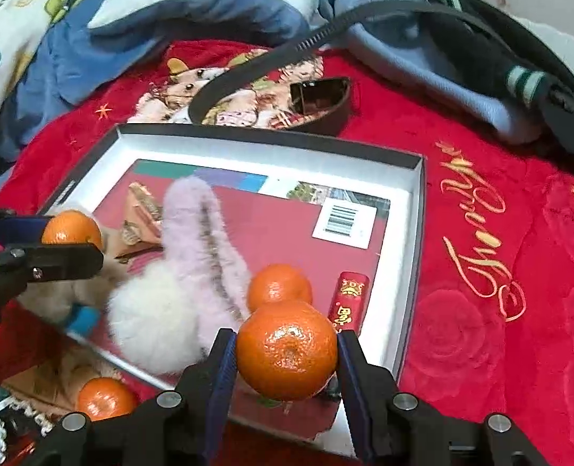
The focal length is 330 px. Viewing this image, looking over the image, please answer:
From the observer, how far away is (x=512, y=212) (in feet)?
0.700

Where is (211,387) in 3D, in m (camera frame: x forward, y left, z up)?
(0.081, 0.021, -0.043)

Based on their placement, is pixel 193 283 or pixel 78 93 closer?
pixel 193 283

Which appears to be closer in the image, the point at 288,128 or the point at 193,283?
the point at 193,283

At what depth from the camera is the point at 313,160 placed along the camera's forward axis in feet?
0.825

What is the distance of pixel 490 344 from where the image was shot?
0.156 meters

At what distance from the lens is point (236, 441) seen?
5.64 inches

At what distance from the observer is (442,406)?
140mm

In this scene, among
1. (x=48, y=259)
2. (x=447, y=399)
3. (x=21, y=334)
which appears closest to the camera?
(x=48, y=259)

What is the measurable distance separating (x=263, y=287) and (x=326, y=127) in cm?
17.2

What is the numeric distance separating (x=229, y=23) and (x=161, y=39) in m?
0.108

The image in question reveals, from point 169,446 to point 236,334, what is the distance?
53 millimetres

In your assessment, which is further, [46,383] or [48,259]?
[46,383]

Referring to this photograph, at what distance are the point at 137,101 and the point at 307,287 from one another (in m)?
0.374

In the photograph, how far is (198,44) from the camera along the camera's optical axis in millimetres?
420

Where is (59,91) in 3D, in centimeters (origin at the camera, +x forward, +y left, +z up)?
(39.1, 36.5, 23.4)

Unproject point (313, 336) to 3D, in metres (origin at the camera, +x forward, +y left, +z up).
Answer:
(0.103, -0.009, -0.034)

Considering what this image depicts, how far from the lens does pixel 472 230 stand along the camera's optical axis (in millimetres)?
208

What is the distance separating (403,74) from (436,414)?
12.93 inches

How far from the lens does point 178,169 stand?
0.919ft

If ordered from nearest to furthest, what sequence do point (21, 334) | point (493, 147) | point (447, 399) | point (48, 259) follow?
point (48, 259)
point (447, 399)
point (21, 334)
point (493, 147)

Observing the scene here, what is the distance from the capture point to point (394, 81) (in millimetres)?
327

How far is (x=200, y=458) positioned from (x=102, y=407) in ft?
0.409
